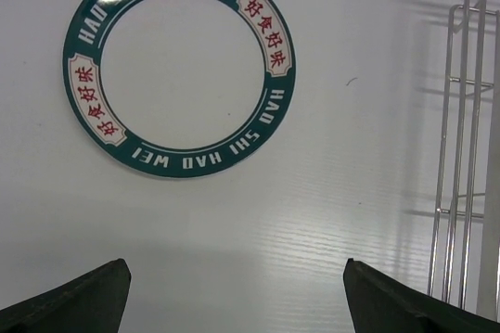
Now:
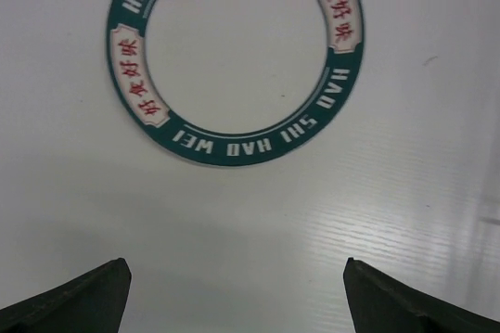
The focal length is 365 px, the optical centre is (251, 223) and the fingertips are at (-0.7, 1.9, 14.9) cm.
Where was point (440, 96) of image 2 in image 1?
[362, 110]
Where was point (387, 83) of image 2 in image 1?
[317, 100]
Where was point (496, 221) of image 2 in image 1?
[415, 212]
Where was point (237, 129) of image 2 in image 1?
[190, 144]
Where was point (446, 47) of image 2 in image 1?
[363, 70]
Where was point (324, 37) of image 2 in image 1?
[261, 63]
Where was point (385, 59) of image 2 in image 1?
[314, 81]
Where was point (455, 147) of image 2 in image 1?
[378, 152]
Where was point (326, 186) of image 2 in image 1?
[272, 192]
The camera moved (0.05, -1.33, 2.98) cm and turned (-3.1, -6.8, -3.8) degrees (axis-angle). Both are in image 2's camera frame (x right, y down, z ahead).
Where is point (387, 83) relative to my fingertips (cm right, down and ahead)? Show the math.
Same point in image 1: (317, 100)
Lens distortion: small
Corrected for the turn = (317, 100) rotated by (3.1, 6.8, 3.8) degrees = (374, 80)
Shift in x = 374 - 387 = -13 px
Pixels from centre = 374 - 251 = 123 px
Depth = (focal length * move right - pixels from centre * move ahead) / shift = (365 * 0.05 - 123 * 2.98) / (-13) = (18.25 - 366.54) / (-13) = -348.29 / (-13) = 26.8 cm
Right of the camera ≈ 10.1 cm
Down from the camera ≈ -10.4 cm
From the fingertips = (right, down, depth) - fingertips = (10.1, -10.4, 26.8) - (-0.7, 1.9, 14.9) = (10.8, -12.3, 11.9) cm
Would the fingertips close on that exact spot? no
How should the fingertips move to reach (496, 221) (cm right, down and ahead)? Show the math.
Same point in image 1: (415, 212)
Lens distortion: small, but the shift is too small to rely on once the turn is undone
Estimated depth ≈ 25.7 cm
Right of the camera ≈ 17.5 cm
Down from the camera ≈ -0.1 cm
From the fingertips = (right, down, depth) - fingertips = (17.5, -0.1, 25.7) - (-0.7, 1.9, 14.9) = (18.2, -2.0, 10.8) cm
Would the fingertips close on that exact spot? no
